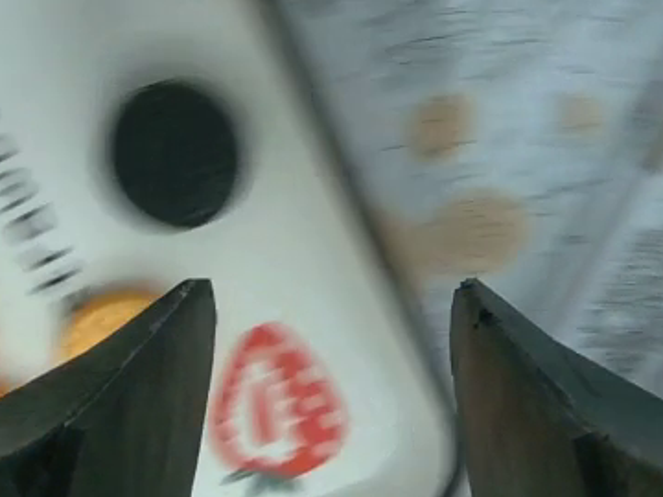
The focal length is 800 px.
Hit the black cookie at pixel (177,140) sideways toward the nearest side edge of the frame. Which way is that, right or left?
left
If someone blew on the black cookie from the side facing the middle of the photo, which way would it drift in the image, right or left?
left
